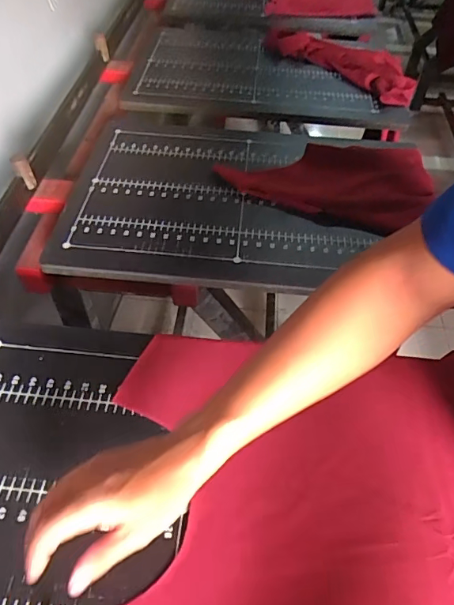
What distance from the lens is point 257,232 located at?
0.709 meters

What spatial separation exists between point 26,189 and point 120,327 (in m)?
0.871

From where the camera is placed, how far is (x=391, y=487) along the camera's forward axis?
45.6 cm

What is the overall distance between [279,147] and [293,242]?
0.256 m

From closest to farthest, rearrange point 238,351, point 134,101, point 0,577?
point 0,577, point 238,351, point 134,101

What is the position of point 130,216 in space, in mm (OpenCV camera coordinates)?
(-154, -138, 727)

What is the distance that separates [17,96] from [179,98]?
0.651 m

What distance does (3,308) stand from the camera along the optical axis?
0.830 m

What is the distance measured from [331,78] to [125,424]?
95.0cm

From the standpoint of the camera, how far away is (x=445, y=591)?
407mm

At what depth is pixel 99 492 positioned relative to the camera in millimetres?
348

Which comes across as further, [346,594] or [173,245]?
[173,245]

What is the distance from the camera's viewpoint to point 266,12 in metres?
1.387

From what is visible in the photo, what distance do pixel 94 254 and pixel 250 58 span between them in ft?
2.373

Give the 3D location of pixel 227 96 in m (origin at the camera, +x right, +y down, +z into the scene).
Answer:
(0.001, -0.448, 0.993)

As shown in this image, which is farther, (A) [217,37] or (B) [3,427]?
(A) [217,37]

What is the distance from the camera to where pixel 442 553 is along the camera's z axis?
0.426 metres

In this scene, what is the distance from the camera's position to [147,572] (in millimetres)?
408

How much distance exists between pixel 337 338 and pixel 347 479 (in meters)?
0.172

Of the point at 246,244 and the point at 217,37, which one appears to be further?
the point at 217,37

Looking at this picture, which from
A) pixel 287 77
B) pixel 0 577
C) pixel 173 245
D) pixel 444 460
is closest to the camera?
pixel 0 577

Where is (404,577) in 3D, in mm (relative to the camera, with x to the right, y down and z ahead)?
(161, 249, 413)

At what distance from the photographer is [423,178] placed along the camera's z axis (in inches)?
31.40
